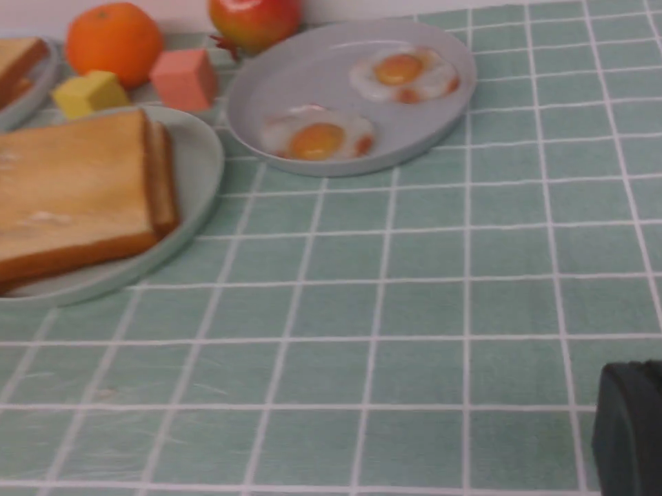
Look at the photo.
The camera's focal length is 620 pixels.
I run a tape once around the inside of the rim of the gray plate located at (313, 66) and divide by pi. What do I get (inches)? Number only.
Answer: 7.1
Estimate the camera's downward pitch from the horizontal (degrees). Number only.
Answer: 44
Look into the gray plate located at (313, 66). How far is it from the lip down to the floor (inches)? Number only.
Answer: 0.6
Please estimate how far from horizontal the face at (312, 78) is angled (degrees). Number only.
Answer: 2
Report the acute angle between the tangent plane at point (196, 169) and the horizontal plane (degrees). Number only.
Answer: 12
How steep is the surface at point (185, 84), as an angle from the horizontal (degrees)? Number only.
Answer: 89
